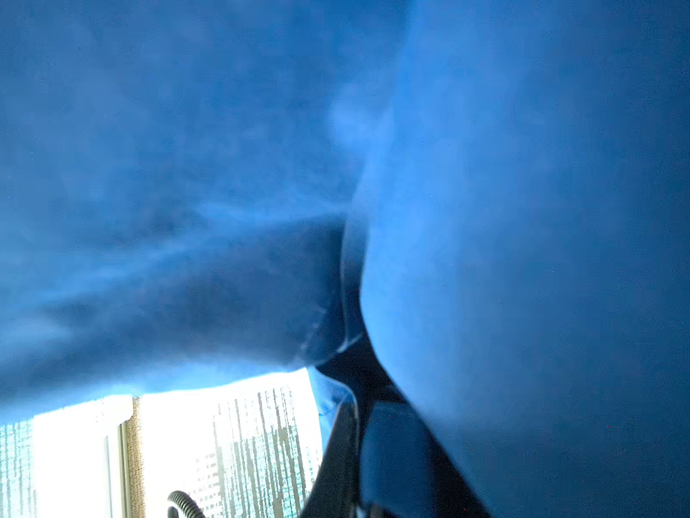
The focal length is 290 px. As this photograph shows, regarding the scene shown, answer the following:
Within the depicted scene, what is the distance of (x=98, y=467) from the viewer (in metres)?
0.500

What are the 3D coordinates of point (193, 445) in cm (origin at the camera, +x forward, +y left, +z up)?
(52.7, 26.1, -30.3)

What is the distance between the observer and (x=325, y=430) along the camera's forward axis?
0.112m

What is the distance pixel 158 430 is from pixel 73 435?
123 millimetres

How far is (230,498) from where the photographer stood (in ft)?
1.712

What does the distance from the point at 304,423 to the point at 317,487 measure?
21.77 inches

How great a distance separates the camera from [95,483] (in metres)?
0.497

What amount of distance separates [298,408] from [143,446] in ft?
0.845

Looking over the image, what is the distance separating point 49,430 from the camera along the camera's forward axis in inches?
19.67

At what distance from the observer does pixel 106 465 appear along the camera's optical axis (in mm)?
490

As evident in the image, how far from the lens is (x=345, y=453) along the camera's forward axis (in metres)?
0.072

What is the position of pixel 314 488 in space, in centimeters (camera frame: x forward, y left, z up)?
(6.4, 0.6, -4.6)

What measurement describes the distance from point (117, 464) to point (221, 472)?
0.158 metres

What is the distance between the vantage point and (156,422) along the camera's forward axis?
524 millimetres

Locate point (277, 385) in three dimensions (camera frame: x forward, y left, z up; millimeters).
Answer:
(562, 126, -223)

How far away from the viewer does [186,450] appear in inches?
20.61
